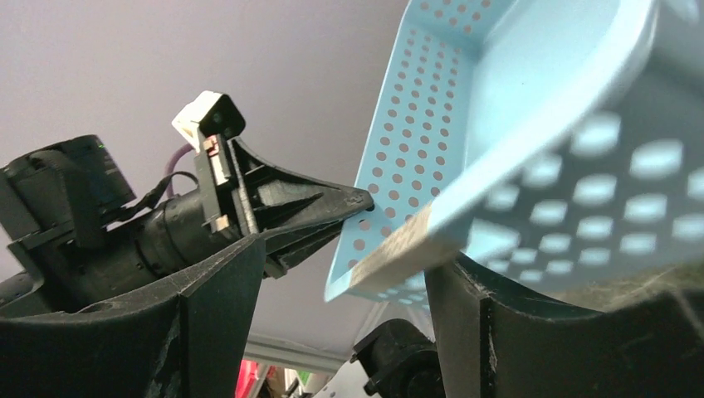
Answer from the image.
Q1. From where this photo was taken, how far away is the point at (613, 196)? Answer in cm. Just the number.
A1. 8.8

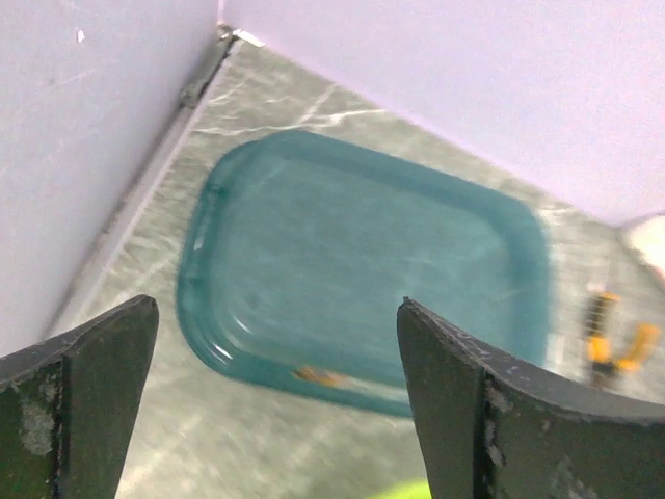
Q2. From where this photo was taken, how far away is the point at (468, 133)? Answer in cm. Just the number.
A2. 54.0

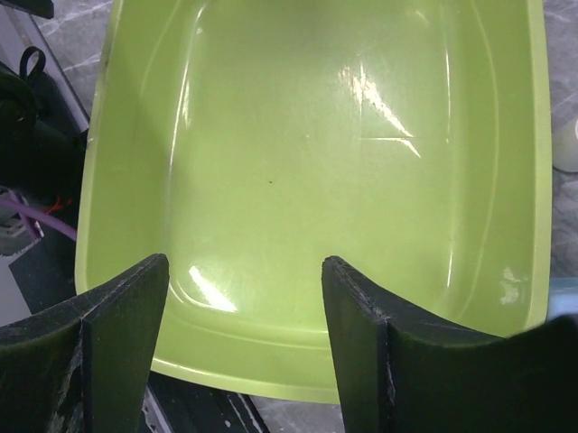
Q3. From where this photo was taken, how far away is the point at (1, 229)? Answer in cm. Just the number.
A3. 33.4

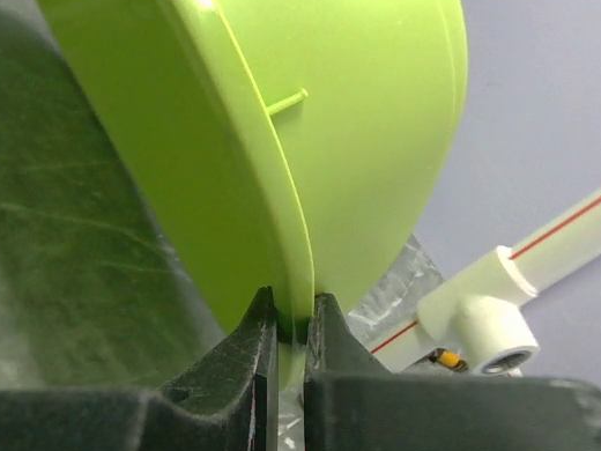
Q4. From where this photo was taken, how far away is the point at (489, 316)? Answer in cm. Just the number.
A4. 25.9

